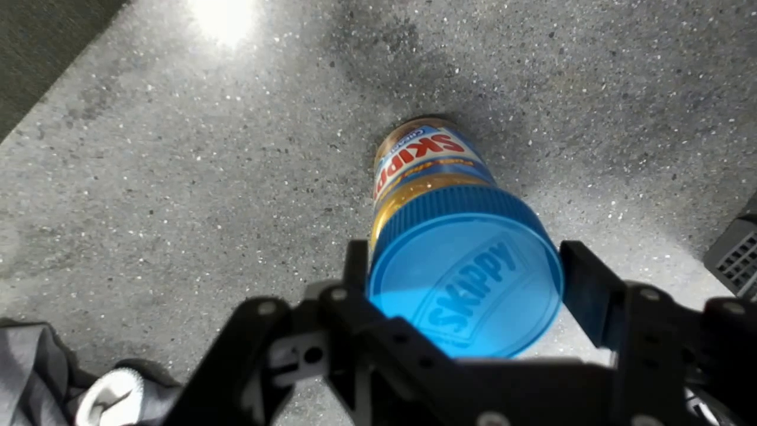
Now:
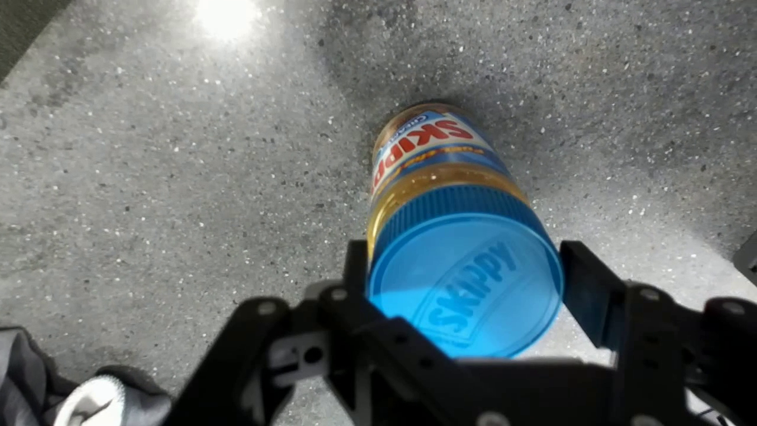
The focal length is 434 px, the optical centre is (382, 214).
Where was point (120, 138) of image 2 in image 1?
[148, 148]
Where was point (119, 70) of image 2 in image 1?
[149, 87]
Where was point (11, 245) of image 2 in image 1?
[42, 245]
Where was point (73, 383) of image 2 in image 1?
[93, 376]
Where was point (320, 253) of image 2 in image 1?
[327, 253]
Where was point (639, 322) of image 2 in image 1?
on the gripper
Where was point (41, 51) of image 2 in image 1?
[79, 70]
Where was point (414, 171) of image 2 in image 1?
[413, 180]
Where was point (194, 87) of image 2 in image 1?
[217, 103]
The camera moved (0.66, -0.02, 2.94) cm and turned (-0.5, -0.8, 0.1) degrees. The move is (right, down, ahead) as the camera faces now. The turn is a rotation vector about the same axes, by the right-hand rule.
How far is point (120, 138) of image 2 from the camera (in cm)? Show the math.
In image 1: (148, 148)
Lens distortion: small
With the camera's turn undone = (148, 148) rotated by (0.5, 0.8, -0.1) degrees = (155, 145)
Parallax in x = 155 - 120 = 35 px
Pixels from centre = 155 - 382 = -227 px
Depth = (focal length * move right - pixels from centre * move ahead) / parallax = (434 * 0.66 - (-227) * 2.94) / 35 = (286.44 - (-667.38)) / 35 = 953.82 / 35 = 27.3 cm
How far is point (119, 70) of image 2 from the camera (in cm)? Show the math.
In image 1: (149, 87)
Lens distortion: small
With the camera's turn undone = (149, 87) rotated by (0.5, 0.8, -0.1) degrees = (156, 84)
Parallax in x = 156 - 119 = 37 px
Pixels from centre = 156 - 382 = -226 px
Depth = (focal length * move right - pixels from centre * move ahead) / parallax = (434 * 0.66 - (-226) * 2.94) / 37 = (286.44 - (-664.44)) / 37 = 950.88 / 37 = 25.7 cm
